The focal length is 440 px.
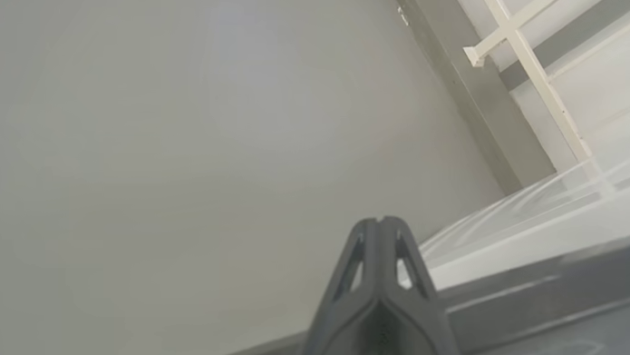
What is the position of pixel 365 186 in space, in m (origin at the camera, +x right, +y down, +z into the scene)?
(0.111, 0.020, 0.939)

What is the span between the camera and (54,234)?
64.2 cm

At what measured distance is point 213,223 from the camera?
746 millimetres

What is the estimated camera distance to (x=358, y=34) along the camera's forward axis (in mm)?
1178

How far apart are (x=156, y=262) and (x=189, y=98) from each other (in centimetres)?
30.9

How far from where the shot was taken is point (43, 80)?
0.742m

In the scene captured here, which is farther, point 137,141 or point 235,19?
point 235,19

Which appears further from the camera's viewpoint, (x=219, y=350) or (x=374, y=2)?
(x=374, y=2)

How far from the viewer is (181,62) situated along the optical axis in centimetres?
87.6

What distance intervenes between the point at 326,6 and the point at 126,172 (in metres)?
0.702

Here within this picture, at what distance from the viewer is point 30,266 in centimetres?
61.1

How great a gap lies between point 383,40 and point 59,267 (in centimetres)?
93.6

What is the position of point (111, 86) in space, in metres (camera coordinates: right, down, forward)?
(-0.324, -0.147, 0.787)

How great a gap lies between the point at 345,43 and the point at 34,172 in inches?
28.97

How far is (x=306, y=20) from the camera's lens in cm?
110.3

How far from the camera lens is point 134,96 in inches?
31.35

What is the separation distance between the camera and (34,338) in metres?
0.575

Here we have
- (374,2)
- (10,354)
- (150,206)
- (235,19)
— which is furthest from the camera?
(374,2)

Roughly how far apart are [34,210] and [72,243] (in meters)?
0.064

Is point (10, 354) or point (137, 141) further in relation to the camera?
point (137, 141)

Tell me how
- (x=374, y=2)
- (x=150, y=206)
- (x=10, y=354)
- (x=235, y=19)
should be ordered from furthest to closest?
(x=374, y=2) > (x=235, y=19) > (x=150, y=206) > (x=10, y=354)

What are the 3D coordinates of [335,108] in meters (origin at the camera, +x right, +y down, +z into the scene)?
(0.051, -0.154, 1.006)

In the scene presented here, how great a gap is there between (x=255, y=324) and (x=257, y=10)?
0.691 m
